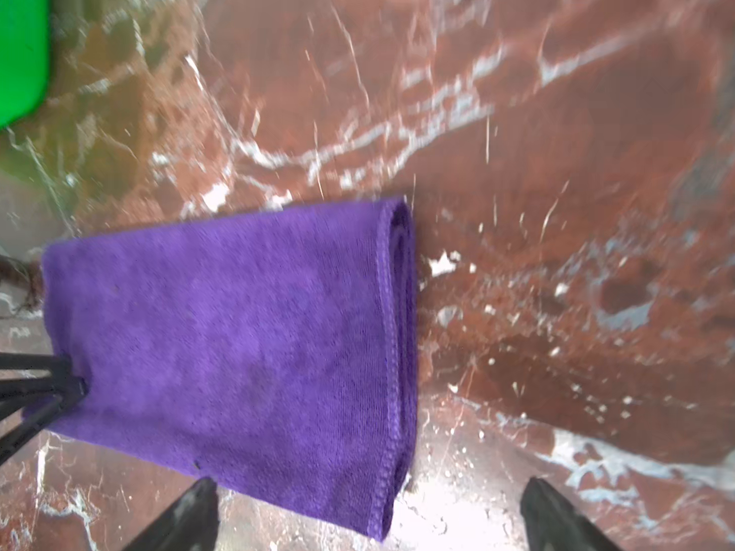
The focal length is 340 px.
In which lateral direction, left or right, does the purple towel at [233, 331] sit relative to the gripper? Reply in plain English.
Relative to the end effector, the purple towel falls on the left.
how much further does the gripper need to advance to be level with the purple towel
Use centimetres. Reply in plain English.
The purple towel lies ahead of the gripper tips, along the gripper axis, by 10.8cm.
